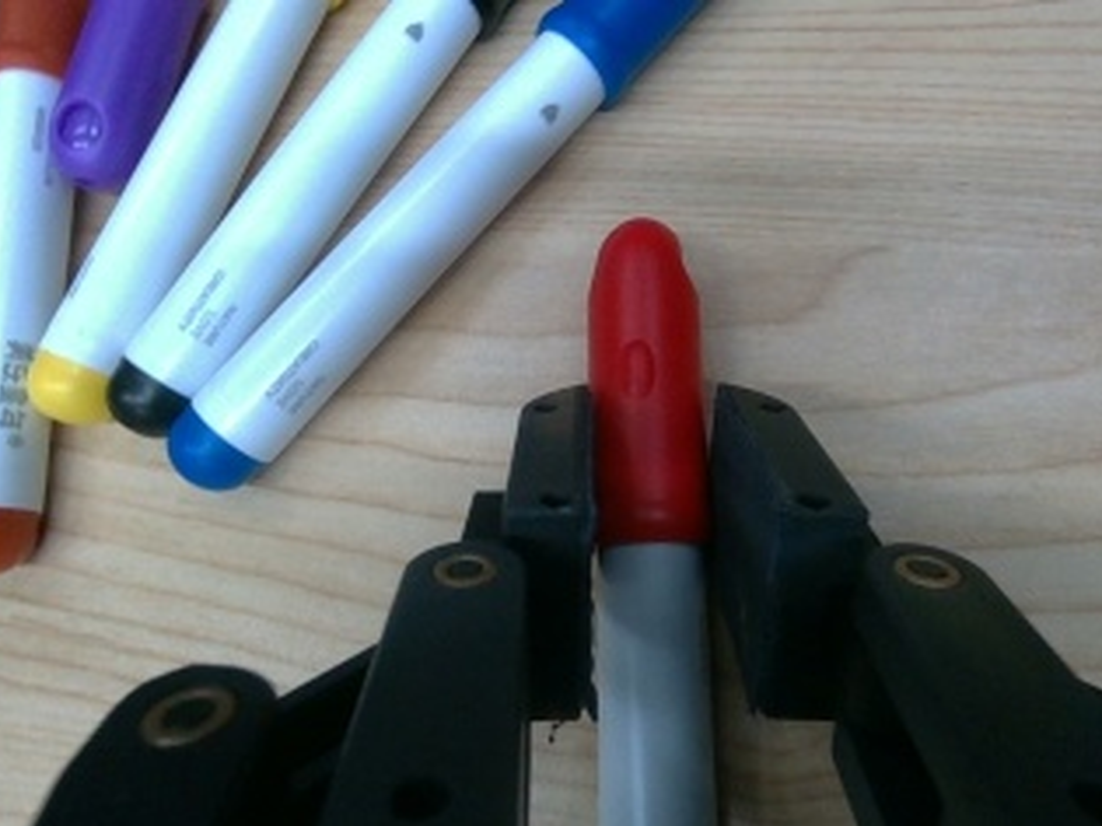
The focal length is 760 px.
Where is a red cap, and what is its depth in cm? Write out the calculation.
Location: (641, 299)
Opposite edges: (638, 222), (653, 540)
Apparent span = sqrt((653 - 638)^2 + (540 - 222)^2) = 318 px
Actual span ≈ 4.1 cm
Distance = focal length * actual span / apparent span = 760 * 4.1 / 318 = 9.8 cm
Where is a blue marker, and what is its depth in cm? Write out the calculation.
Location: (606, 36)
Opposite edges: (393, 192), (459, 254)
Apparent span = sqrt((459 - 393)^2 + (254 - 192)^2) = 91 px
Actual span ≈ 1.4 cm
Distance = focal length * actual span / apparent span = 760 * 1.4 / 91 = 11.7 cm
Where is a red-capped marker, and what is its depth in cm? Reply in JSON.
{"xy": [655, 785], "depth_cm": 8.1}
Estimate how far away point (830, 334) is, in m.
0.116
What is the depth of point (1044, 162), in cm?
11.7
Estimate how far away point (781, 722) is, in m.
0.100
